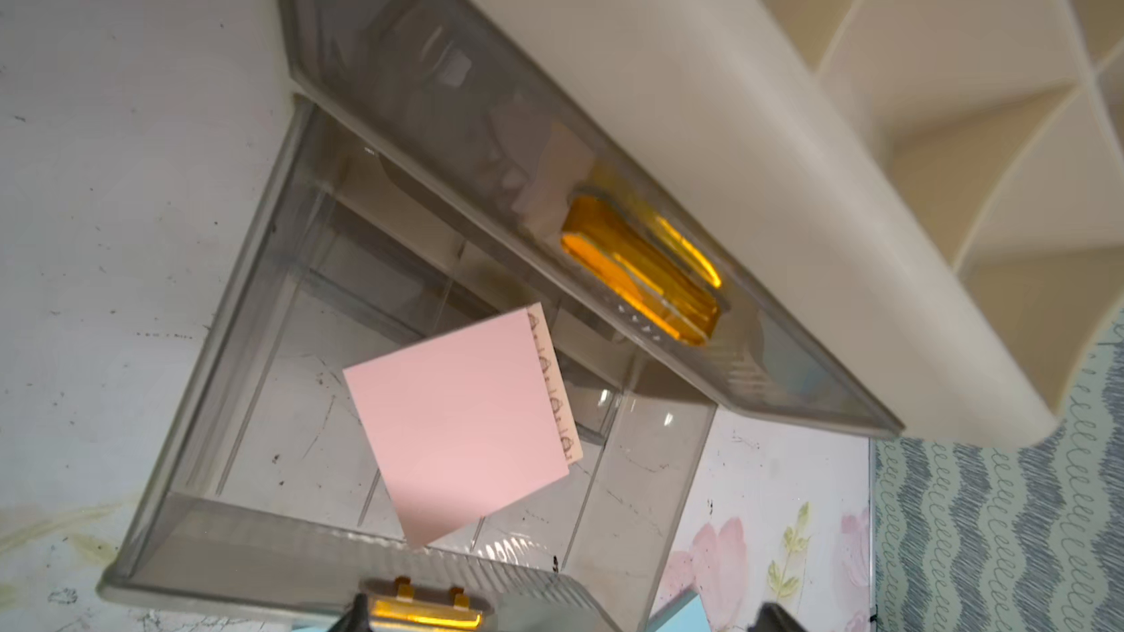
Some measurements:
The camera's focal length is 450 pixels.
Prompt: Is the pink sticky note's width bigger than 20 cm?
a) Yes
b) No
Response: b)

